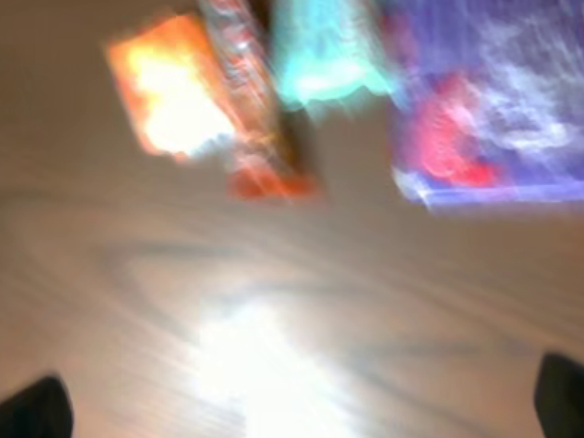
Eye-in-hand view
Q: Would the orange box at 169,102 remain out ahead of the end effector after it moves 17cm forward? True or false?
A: True
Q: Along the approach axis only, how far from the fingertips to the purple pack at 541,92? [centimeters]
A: Approximately 14.9cm.
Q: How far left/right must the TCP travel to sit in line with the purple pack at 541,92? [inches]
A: Roughly 4.5in to the right for the purple pack at 541,92.
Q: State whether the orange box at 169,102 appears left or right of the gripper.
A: For the orange box at 169,102, it's left.
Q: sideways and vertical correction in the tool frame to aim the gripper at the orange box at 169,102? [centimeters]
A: In the tool frame, pointing the fingers straight at the orange box at 169,102 calls for a shift of 7.2cm to the left and 2.4cm up.
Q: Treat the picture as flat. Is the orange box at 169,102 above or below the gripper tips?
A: The orange box at 169,102 appears above the gripper tips in the picture.
